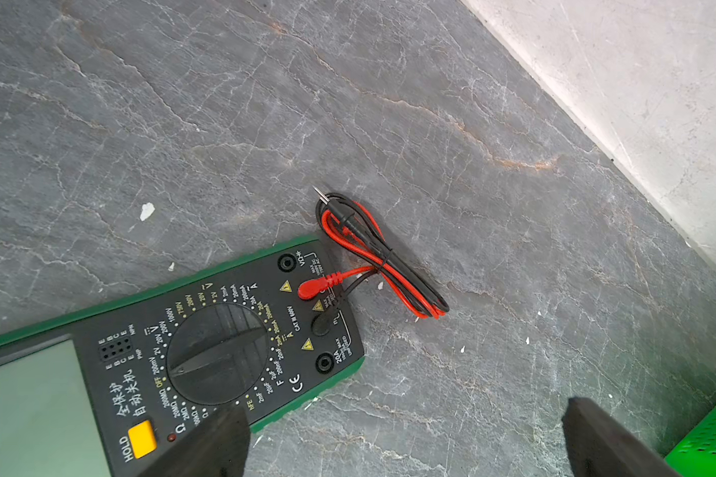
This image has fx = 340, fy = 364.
| the green multimeter at [142, 377] side relative to gripper (left/right) | left |
| the green multimeter at [142, 377] depth along approach from fingertips | 47 mm |
